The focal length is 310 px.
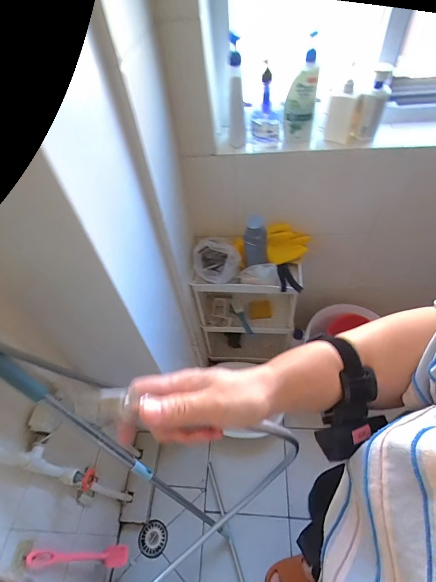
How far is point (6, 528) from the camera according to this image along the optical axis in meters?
0.617

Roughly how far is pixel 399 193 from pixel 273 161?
46.3 centimetres

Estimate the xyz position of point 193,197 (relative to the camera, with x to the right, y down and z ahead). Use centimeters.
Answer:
(-8.0, -30.9, 104.4)

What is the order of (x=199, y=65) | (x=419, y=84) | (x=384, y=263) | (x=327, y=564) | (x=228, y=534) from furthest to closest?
(x=384, y=263)
(x=228, y=534)
(x=419, y=84)
(x=199, y=65)
(x=327, y=564)

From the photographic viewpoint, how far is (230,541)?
1068 mm

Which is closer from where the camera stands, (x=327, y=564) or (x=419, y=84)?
(x=327, y=564)

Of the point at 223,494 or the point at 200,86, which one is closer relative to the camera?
the point at 200,86

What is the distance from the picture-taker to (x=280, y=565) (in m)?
1.026

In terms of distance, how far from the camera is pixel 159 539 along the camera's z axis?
3.695 feet

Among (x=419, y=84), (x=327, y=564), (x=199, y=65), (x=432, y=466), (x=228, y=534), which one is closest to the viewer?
(x=432, y=466)

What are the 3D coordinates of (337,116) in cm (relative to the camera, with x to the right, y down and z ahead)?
(31.3, -45.7, 82.3)

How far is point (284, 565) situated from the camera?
1026 millimetres

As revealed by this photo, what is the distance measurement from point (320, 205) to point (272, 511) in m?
1.122

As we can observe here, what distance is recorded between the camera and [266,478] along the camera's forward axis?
1.167 meters

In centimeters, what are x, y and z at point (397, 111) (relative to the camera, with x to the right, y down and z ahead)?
(53.0, -52.8, 92.6)

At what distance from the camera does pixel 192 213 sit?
108.7 centimetres

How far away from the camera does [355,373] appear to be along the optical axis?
0.295 meters

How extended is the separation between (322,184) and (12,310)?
3.172 ft

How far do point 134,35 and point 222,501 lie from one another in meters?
1.397

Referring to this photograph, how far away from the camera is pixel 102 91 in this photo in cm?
50.4

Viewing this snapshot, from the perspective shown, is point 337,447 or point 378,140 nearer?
point 337,447

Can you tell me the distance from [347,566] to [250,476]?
42.12 inches

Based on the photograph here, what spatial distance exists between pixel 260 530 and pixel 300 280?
2.900ft
